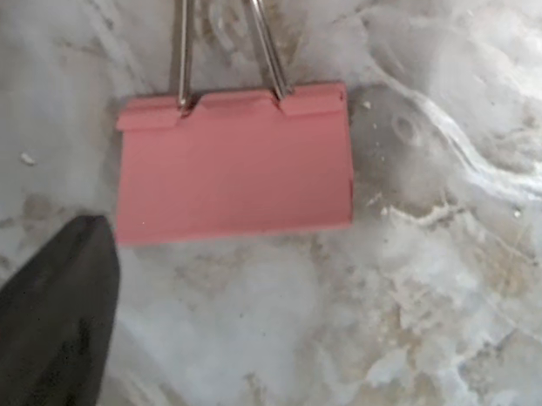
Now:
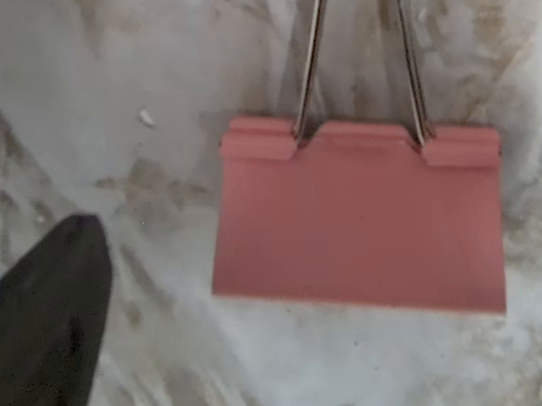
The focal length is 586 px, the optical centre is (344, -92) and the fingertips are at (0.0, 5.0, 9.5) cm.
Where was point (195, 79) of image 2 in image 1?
[59, 116]
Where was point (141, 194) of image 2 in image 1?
[37, 226]
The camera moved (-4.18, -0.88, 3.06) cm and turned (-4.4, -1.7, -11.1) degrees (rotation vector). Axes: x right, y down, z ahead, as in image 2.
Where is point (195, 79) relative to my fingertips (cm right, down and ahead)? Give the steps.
In image 1: (59, 116)
Lens distortion: small
Corrected for the turn = (59, 116) rotated by (4.4, 1.7, 11.1) degrees = (56, 10)
Disparity in x = 56 - 195 = -139 px
Pixels from centre = 56 - 344 = -288 px
Depth = (focal length * move right - pixels from centre * move ahead) / disparity = (586 * (-4.18) - (-288) * 3.06) / (-139) = (-2449.48 - (-881.28)) / (-139) = -1568.2 / (-139) = 11.3 cm
Right of the camera ~ -2.9 cm
Down from the camera ~ 3.1 cm
Offset = (right, down, depth) - fingertips = (-2.9, 3.1, 11.3) - (0.0, 5.0, 9.5) = (-2.9, -1.9, 1.8) cm
Would closing now pinch that exact spot? no
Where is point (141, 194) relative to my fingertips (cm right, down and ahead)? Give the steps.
In image 1: (37, 226)
Lens distortion: small
Corrected for the turn = (37, 226) rotated by (4.4, 1.7, 11.1) degrees = (20, 107)
Disparity in x = 20 - 141 = -121 px
Pixels from centre = 20 - 344 = -324 px
Depth = (focal length * move right - pixels from centre * move ahead) / disparity = (586 * (-4.18) - (-324) * 3.06) / (-121) = (-2449.48 - (-991.44)) / (-121) = -1458.04 / (-121) = 12.0 cm
Right of the camera ~ -4.2 cm
Down from the camera ~ 5.5 cm
Offset = (right, down, depth) - fingertips = (-4.2, 5.5, 12.0) - (0.0, 5.0, 9.5) = (-4.2, 0.5, 2.5) cm
Would closing now pinch that exact spot? no
